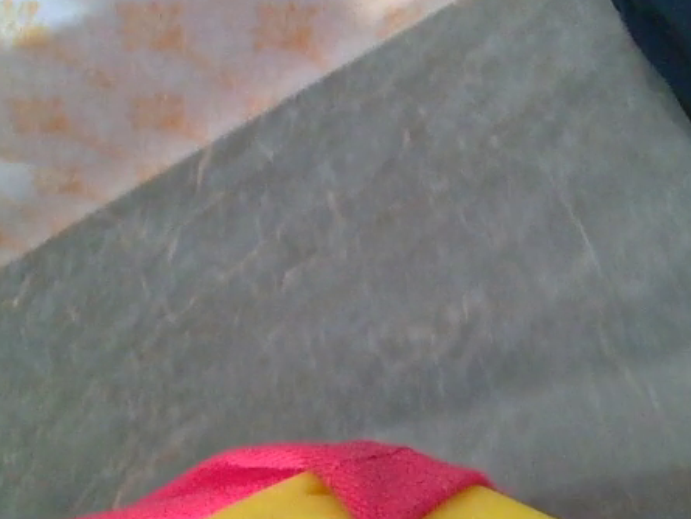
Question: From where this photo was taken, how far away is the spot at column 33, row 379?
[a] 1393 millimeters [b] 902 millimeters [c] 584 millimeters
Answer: [c]

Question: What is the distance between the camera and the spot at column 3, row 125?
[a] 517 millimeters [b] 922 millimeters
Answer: [a]

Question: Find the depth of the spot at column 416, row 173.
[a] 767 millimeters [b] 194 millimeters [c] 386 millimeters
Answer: [c]

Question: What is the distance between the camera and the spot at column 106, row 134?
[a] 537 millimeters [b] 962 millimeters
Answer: [a]

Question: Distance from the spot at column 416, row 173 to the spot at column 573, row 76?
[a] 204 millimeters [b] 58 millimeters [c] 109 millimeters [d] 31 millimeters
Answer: [c]

